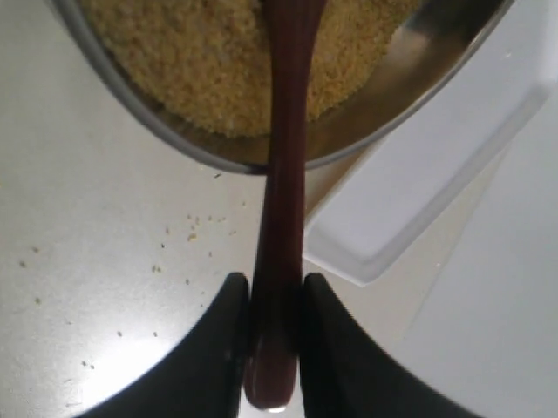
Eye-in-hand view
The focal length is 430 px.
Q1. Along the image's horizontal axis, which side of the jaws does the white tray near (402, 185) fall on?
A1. right

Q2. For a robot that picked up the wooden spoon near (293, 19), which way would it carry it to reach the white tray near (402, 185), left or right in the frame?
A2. right

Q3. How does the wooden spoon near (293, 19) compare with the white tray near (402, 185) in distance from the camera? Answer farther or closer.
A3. closer

